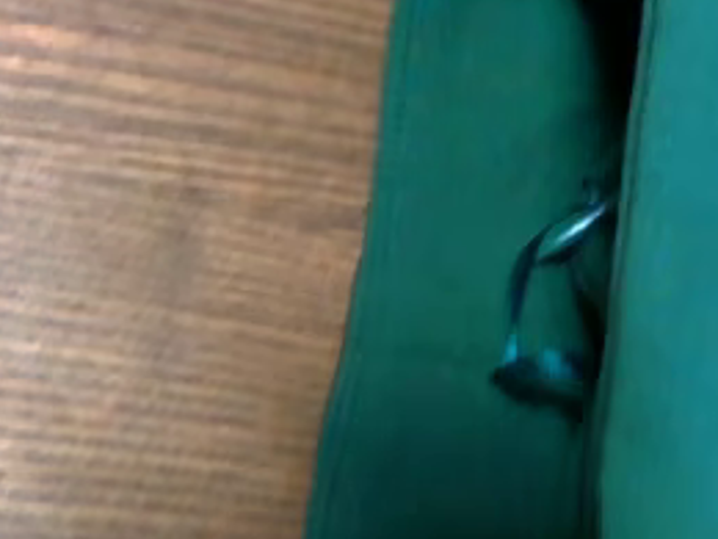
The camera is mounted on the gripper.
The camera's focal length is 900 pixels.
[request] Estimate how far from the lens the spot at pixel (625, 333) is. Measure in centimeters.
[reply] 11.7
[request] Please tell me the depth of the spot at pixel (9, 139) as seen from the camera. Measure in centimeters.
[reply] 10.8
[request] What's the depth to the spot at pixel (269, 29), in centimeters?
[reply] 12.4
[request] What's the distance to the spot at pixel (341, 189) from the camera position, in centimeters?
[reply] 12.2
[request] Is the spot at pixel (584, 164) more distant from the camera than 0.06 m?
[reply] yep
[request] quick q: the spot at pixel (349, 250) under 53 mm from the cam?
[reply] nope
